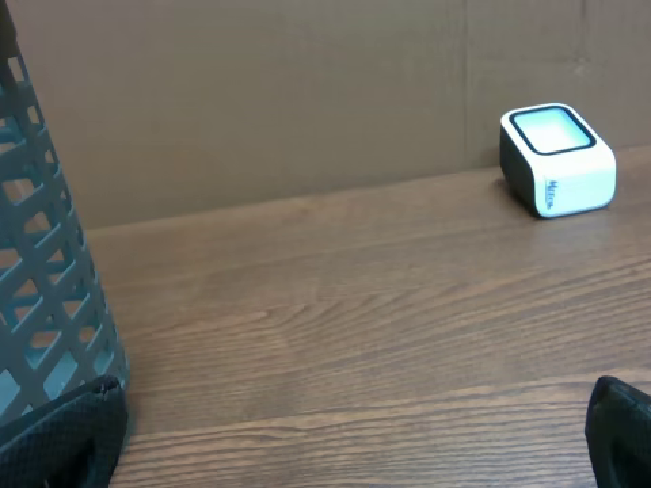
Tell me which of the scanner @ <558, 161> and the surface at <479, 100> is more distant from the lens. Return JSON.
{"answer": "surface at <479, 100>"}
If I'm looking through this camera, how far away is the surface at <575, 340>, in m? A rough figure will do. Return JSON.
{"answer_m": 0.31}
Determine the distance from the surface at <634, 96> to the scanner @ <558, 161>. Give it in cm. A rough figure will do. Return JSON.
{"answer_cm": 24}
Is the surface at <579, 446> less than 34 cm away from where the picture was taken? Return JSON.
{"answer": true}
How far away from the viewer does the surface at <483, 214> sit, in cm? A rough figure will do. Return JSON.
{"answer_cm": 50}
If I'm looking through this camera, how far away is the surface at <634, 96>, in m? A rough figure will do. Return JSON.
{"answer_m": 0.56}
